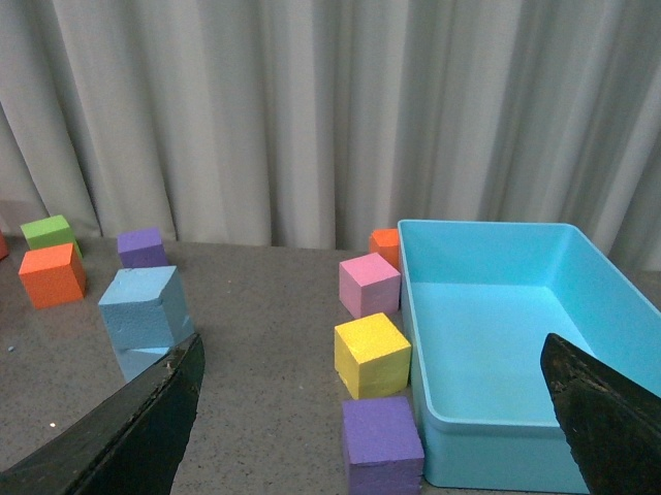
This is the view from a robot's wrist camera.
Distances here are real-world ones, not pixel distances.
- How long would a straight line from point (174, 344) to point (138, 58) be?
- 421 mm
- How long would a straight line from point (307, 343) to point (425, 294) be?
- 192 mm
- How long would a straight line from point (440, 158) to point (557, 175) be?
- 178 mm
- Distance of point (440, 158) from camera < 400 mm? Return a boolean.
- false
- point (557, 175) further from lens than point (307, 343)
Return a boolean.
- true
- Is the separation between point (327, 314) and the camera under 300 mm? Return a boolean.
- false
- Does the camera see point (425, 294) from a shorter distance than point (174, 344)? Return a boolean.
- false
